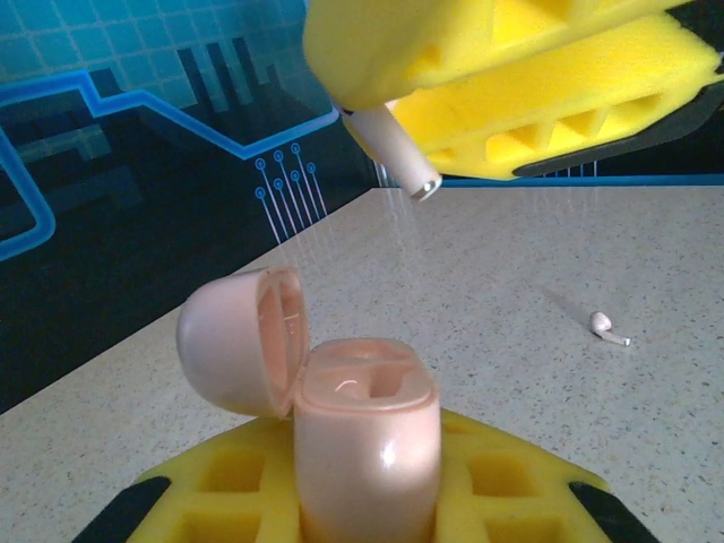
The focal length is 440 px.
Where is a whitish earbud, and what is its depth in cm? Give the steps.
Pixel: (602, 325)
Edges: (591, 315), (620, 344)
Apparent span = √((620 - 591)² + (344 - 315)²) = 41 px
Real span ≈ 2.8 cm
Depth = focal length · real span / apparent span = 440 · 2.8 / 41 = 30.0 cm
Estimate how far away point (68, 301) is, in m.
0.495
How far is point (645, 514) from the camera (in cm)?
21.3
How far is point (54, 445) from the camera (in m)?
0.385
